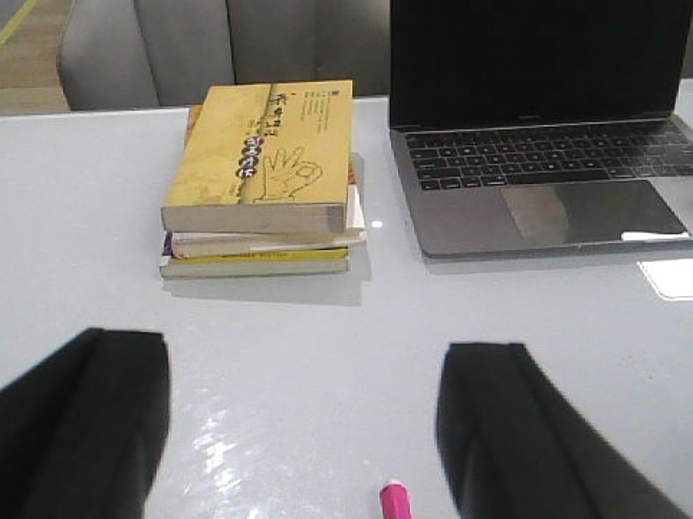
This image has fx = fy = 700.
* **pixel x=539, y=470 to pixel x=585, y=398 dist (mm):** 420
* **pixel x=469, y=147–pixel x=577, y=137 distance (mm):** 110
* **pixel x=424, y=509 z distance from camera (mm):** 414
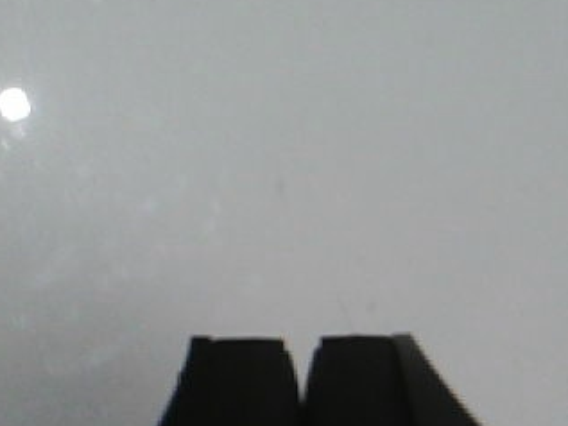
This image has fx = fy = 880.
* **pixel x=120, y=383 to pixel x=124, y=18 dist (mm):** 171
* **pixel x=275, y=353–pixel x=237, y=149 distance (mm):** 277
* **pixel x=402, y=88 z distance from camera (mm):** 407
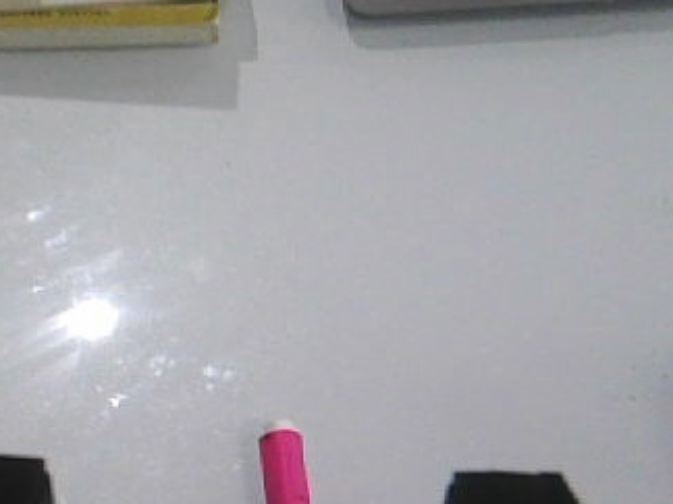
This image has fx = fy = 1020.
* **pixel x=435, y=494 to pixel x=466, y=436 dist (mm):** 27
* **pixel x=302, y=71–pixel x=13, y=314 distance (mm):** 174
* **pixel x=13, y=314 z distance from camera (mm):** 392
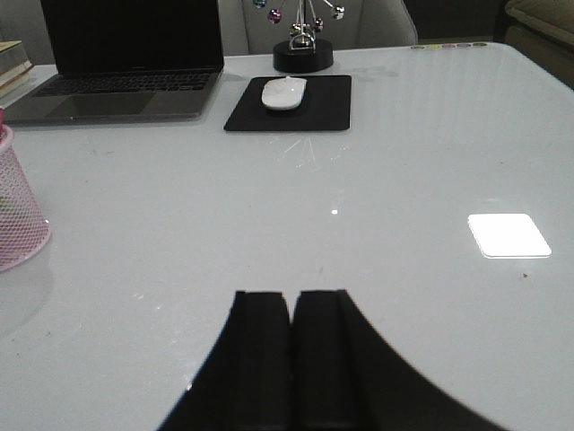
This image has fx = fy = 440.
* **pixel x=91, y=402 to pixel x=544, y=30 dist (mm):** 1509
* **pixel x=142, y=252–pixel x=59, y=189 distance (mm):** 165
* **pixel x=142, y=252 z distance from camera (mm):** 381
